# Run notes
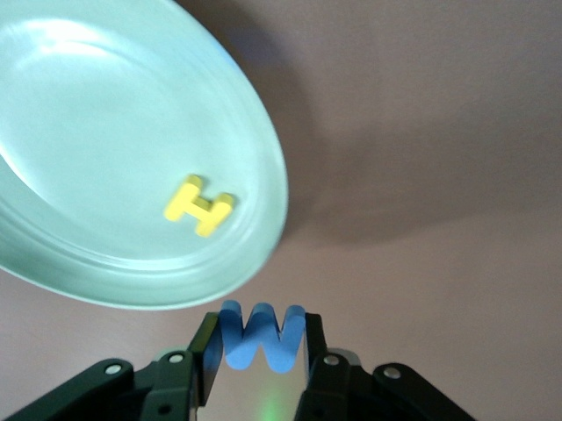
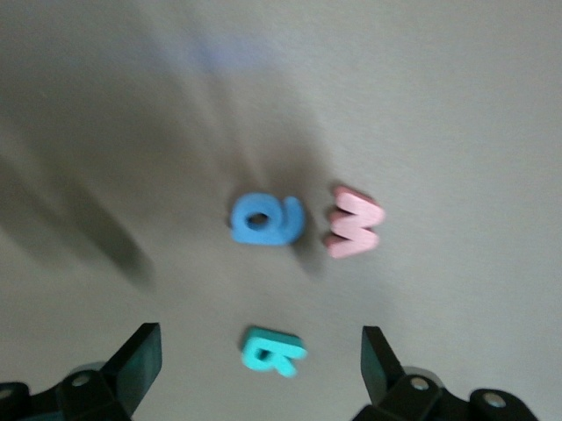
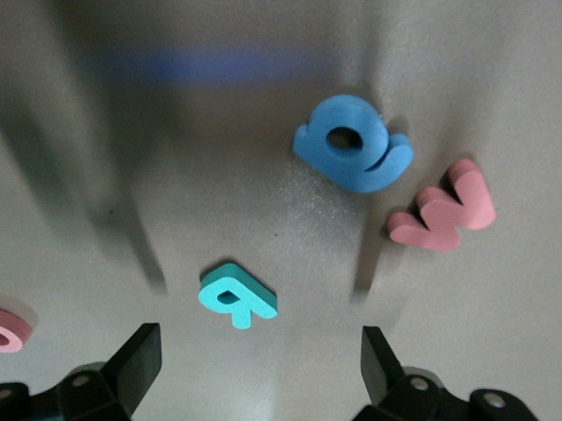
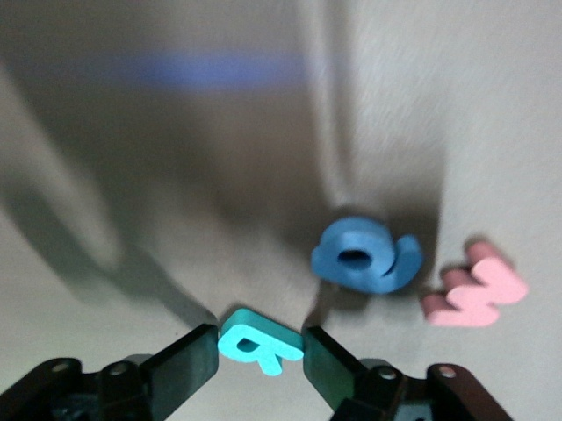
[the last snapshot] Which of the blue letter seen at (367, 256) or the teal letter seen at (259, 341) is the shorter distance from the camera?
The blue letter is closest.
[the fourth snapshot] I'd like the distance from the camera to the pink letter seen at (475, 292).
About 11.4 centimetres from the camera.
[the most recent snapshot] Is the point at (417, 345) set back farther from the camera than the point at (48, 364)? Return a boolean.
True
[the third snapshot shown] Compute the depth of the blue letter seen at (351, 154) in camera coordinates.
Estimated at 10.3 centimetres.
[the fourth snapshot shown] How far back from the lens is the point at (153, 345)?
The depth is 15.8 centimetres.
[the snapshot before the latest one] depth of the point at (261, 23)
Depth: 8.7 centimetres.
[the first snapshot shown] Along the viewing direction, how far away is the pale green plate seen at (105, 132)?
17.2 centimetres, roughly.
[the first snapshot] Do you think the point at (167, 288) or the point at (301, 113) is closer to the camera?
The nearer one is the point at (301, 113).
